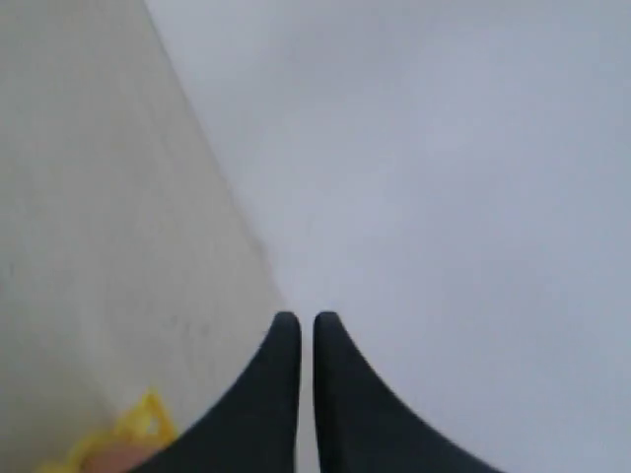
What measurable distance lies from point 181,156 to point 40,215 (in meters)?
0.154

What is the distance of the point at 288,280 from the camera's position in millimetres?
500

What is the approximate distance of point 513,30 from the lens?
1.059ft

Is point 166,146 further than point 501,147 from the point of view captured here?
Yes

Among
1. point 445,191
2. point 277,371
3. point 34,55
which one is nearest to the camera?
point 277,371

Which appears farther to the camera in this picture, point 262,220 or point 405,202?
point 262,220

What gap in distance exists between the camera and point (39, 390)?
268 mm

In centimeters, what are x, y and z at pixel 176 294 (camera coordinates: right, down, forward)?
(-10.8, 6.1, 38.4)

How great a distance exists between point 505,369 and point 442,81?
0.891 ft

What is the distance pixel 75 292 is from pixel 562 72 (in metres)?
0.342

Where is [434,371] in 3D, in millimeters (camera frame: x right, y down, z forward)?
(120, 154, 487)

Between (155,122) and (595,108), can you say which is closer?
(595,108)

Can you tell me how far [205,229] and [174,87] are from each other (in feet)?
0.431

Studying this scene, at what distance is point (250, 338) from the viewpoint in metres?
0.461

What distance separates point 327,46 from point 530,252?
0.228 metres

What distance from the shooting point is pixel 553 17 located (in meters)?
0.311

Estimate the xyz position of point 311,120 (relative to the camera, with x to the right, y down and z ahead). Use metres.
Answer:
(-0.002, -0.081, 0.410)

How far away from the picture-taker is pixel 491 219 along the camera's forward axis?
382mm

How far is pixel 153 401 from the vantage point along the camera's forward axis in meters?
0.335

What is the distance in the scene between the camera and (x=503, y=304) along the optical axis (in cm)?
42.0

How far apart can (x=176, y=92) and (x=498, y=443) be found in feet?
1.529

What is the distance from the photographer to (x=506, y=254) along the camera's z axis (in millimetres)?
397

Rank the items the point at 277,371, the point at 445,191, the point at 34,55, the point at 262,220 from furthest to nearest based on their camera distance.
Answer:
1. the point at 262,220
2. the point at 445,191
3. the point at 34,55
4. the point at 277,371
